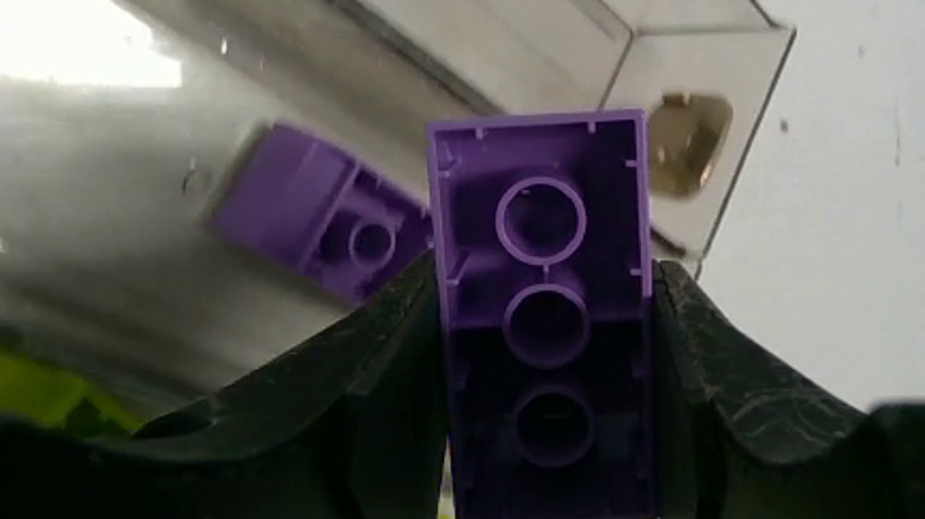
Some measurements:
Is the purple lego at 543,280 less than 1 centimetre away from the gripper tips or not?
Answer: no
